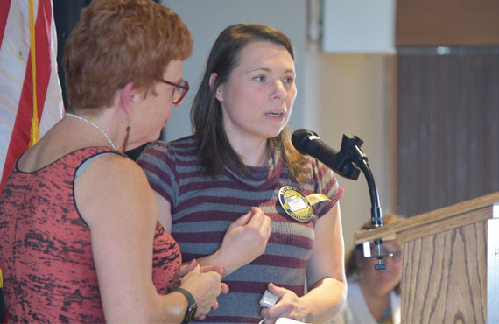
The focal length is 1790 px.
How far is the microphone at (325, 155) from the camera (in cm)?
317.4
